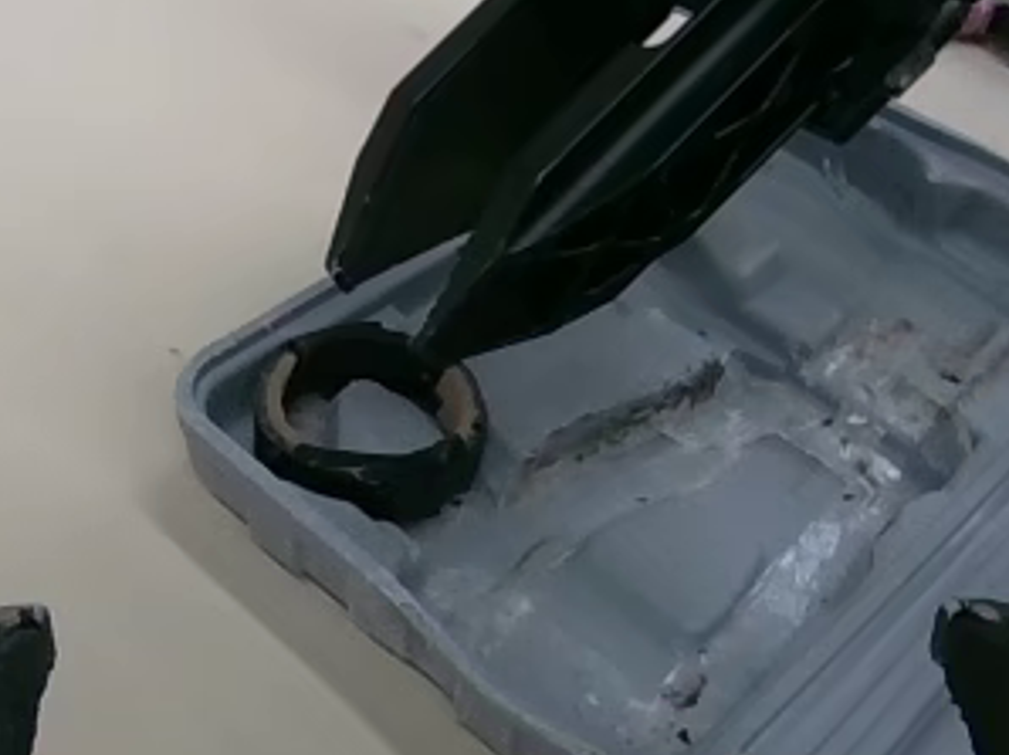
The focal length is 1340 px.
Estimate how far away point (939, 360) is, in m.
0.288
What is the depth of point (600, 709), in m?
0.224
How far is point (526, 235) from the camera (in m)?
0.186
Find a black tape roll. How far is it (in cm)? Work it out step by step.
Position in the image: (411, 485)
Endpoints: (266, 375), (479, 463)
Size in pixels = sqrt((479 - 266)^2 + (463 - 375)^2) = 230 px
Actual size: about 4.3 cm
Depth = focal length * actual size / size in pixels = 1340 * 4.3 / 230 = 25.1 cm
